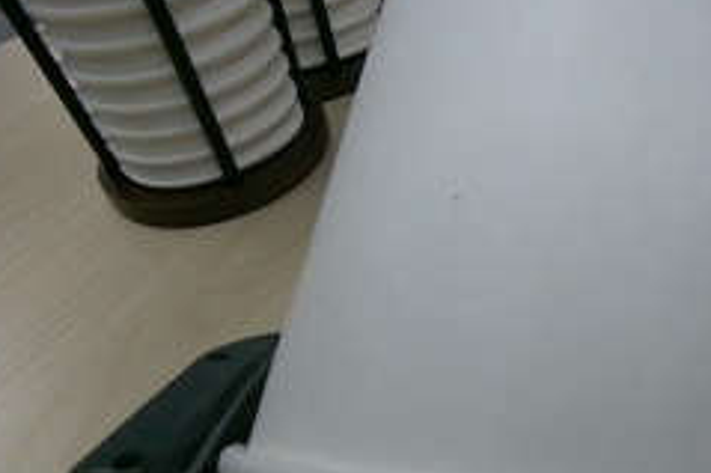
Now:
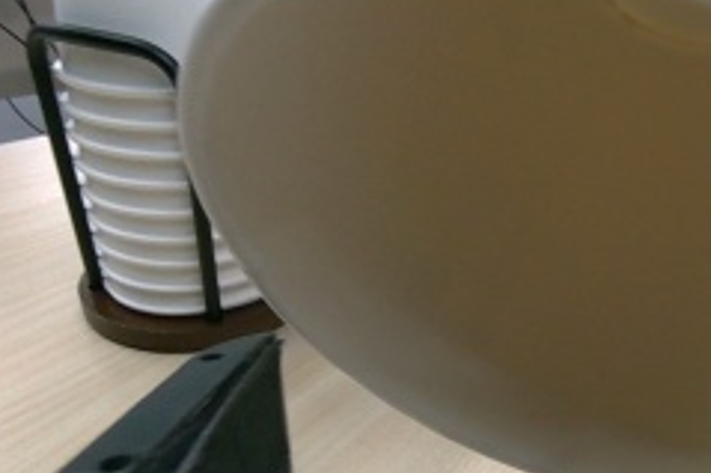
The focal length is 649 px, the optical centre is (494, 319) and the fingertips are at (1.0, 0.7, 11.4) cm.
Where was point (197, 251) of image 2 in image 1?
[195, 112]
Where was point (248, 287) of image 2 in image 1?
[262, 140]
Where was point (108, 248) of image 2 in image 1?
[110, 128]
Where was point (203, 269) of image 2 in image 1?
[207, 131]
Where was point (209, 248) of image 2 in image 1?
[207, 106]
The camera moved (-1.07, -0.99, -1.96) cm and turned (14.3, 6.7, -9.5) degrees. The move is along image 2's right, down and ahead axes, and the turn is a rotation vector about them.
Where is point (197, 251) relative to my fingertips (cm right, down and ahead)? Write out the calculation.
Match in image 1: (195, 112)
Lens distortion: small
With the camera's turn undone = (195, 112) rotated by (-14.3, -6.7, 9.5) degrees = (144, 221)
Disparity in x = 144 − 197 = -53 px
Pixels from centre = 144 − 494 = -350 px
Depth = (focal length × move right − pixels from centre × move ahead) / disparity = (649 × (-1.07) − (-350) × (-1.96)) / (-53) = (-694.43 − 686) / (-53) = -1380.43 / (-53) = 26.0 cm
Right of the camera = (x − centre x) × depth / focal length = (197 − 494) × 26.0 / 649 = -11.9 cm
Down from the camera = (y − centre y) × depth / focal length = (251 − 319) × 26.0 / 649 = -2.7 cm
From the fingertips = (right, down, depth) − fingertips = (-11.9, -2.7, 26.0) − (1.0, 0.7, 11.4) = (-12.9, -3.4, 14.6) cm
Is that point where the fingertips would close? no
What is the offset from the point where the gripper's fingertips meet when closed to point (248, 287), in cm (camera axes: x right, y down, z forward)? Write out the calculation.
Match in image 1: (262, 140)
Lens distortion: small
With the camera's turn undone = (262, 140) rotated by (-14.3, -6.7, 9.5) degrees = (205, 260)
Disparity in x = 205 − 248 = -43 px
Pixels from centre = 205 − 494 = -289 px
Depth = (focal length × move right − pixels from centre × move ahead) / disparity = (649 × (-1.07) − (-289) × (-1.96)) / (-43) = (-694.43 − 566.44) / (-43) = -1260.87 / (-43) = 29.3 cm
Right of the camera = (x − centre x) × depth / focal length = (248 − 494) × 29.3 / 649 = -11.1 cm
Down from the camera = (y − centre y) × depth / focal length = (287 − 319) × 29.3 / 649 = -1.4 cm
From the fingertips = (right, down, depth) − fingertips = (-11.1, -1.4, 29.3) − (1.0, 0.7, 11.4) = (-12.1, -2.1, 17.9) cm
Is that point where the fingertips would close? no
